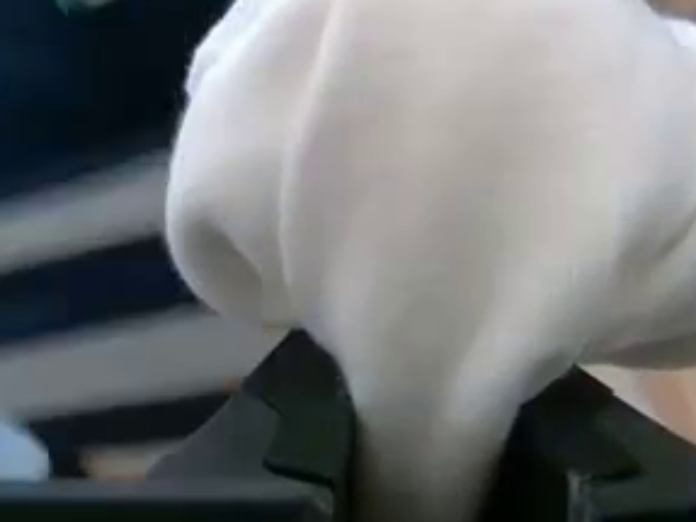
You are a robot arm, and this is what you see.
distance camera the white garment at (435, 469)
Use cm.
About 8.1cm.
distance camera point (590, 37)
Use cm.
About 7.6cm.
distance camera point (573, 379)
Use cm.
About 8.0cm.
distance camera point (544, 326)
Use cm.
About 7.6cm.
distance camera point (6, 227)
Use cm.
About 31.9cm.
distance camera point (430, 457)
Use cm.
About 8.0cm.
